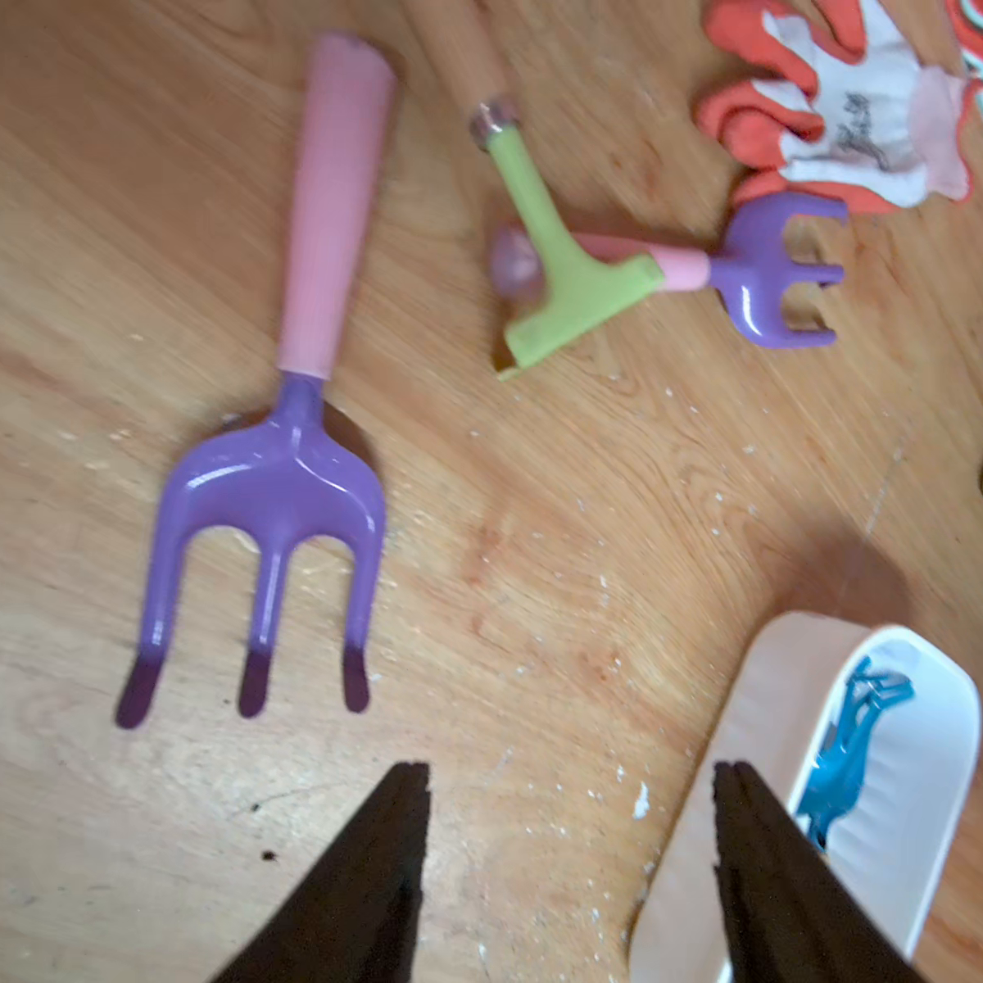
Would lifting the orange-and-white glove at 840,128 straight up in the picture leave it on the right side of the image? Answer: yes
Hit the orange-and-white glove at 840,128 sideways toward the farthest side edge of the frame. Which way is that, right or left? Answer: left
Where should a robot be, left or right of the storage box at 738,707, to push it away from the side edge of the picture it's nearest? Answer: right
